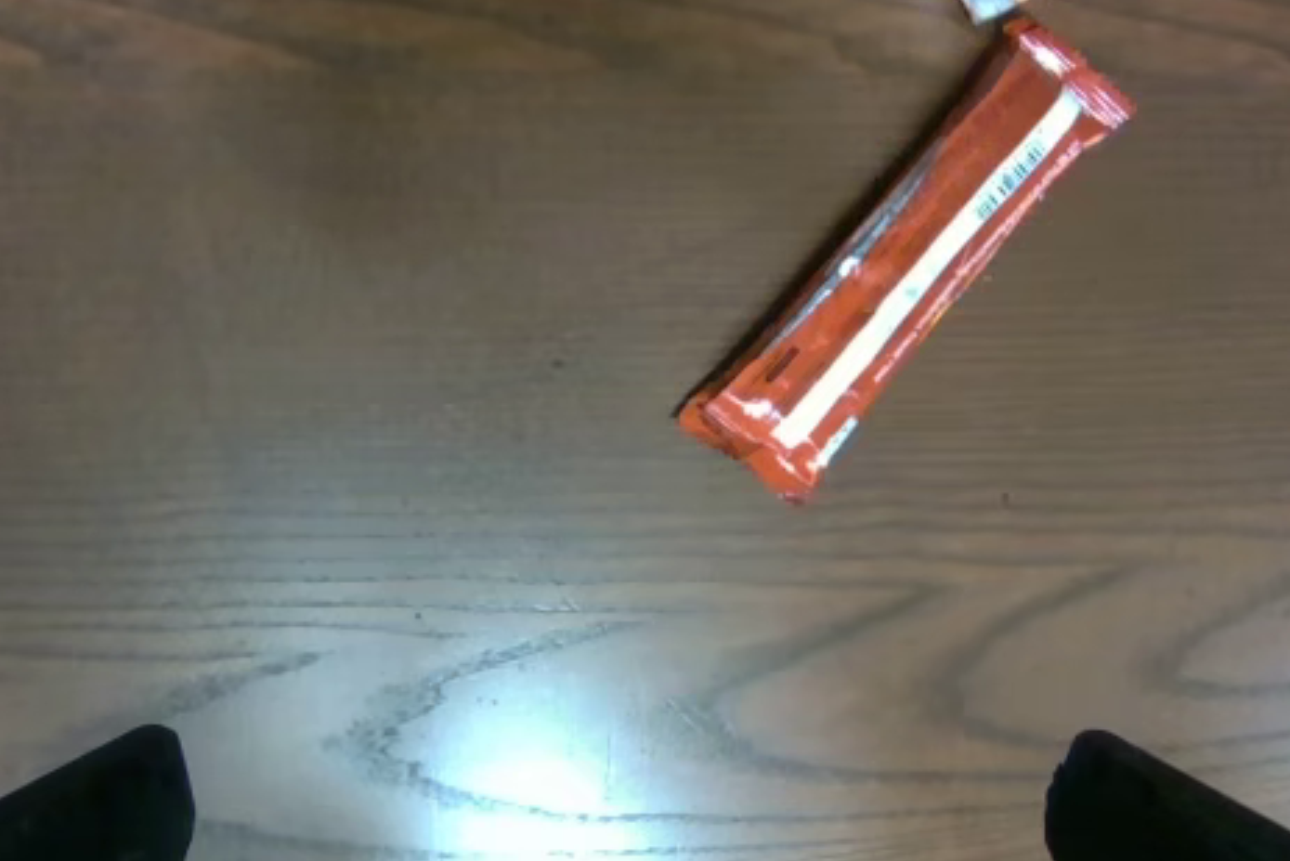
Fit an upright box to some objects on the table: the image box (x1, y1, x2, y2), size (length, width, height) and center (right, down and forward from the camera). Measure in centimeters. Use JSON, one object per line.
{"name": "red snack bar wrapper", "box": [680, 17, 1134, 502], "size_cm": [17.3, 4.8, 2.9], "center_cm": [8.4, -5.6, 30.7]}

